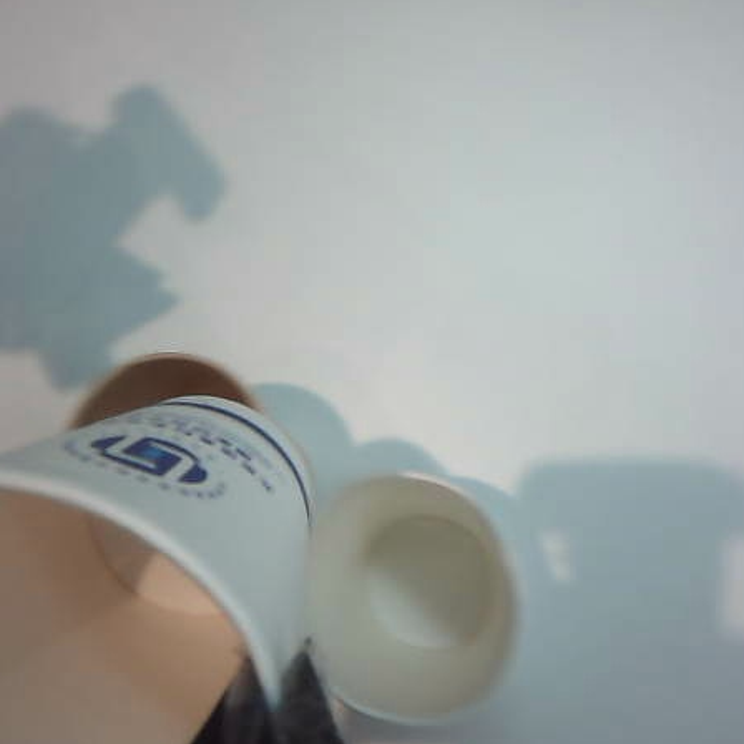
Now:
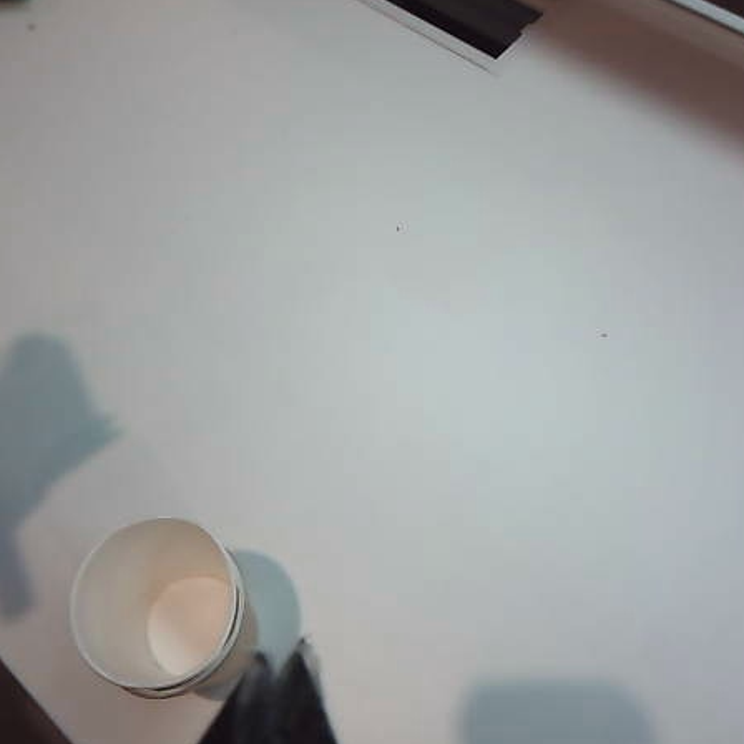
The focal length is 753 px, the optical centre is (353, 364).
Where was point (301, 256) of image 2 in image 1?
out of view
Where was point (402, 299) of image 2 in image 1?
[500, 15]
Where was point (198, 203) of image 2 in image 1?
out of view
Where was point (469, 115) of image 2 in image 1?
out of view
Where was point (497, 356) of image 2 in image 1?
[643, 87]
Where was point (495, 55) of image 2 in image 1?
out of view
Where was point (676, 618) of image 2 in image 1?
out of view
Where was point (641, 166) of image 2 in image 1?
out of view
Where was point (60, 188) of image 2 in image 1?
out of view
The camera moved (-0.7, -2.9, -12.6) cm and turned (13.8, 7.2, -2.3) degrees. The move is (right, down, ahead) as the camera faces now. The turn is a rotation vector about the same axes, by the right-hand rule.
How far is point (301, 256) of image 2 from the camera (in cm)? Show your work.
In image 1: out of view, so can't triangulate
Depth by eye ≈ 55.5 cm
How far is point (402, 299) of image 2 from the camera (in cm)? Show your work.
In image 1: (500, 15)
Lens distortion: small
Without the rotation = (500, 15) rotated by (-13.8, -7.2, 2.3) degrees = (405, 224)
Shift in y = 224 − 299 = -75 px
Pixels from centre = 224 − 364 = -140 px
Depth = (focal length × move down − pixels from centre × move ahead) ÷ shift = (753 × (-2.9) − (-140) × (-12.6)) ÷ (-75) = (-2183.7 − 1764) ÷ (-75) = -3947.7 ÷ (-75) = 52.6 cm
